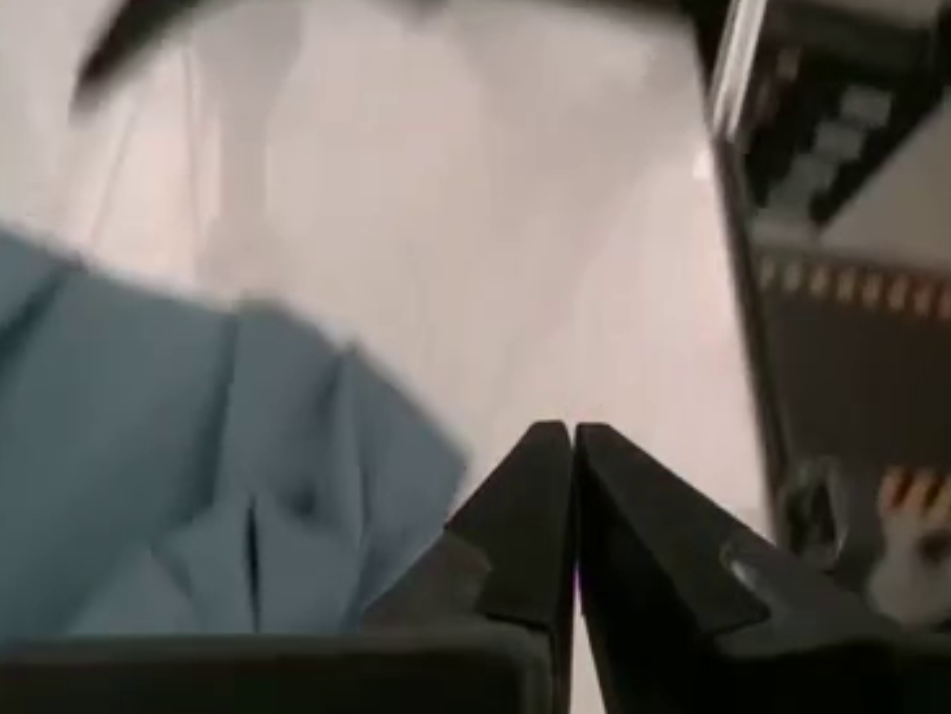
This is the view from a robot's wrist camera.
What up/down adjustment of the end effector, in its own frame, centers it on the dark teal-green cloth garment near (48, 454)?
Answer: Down 0.117 metres.
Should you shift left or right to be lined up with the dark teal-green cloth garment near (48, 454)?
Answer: left
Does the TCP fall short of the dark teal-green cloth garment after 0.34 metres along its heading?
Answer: No.
